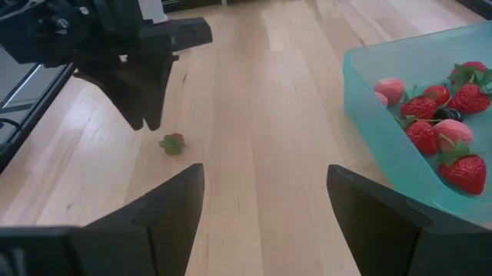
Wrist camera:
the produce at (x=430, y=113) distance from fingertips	23.7 centimetres
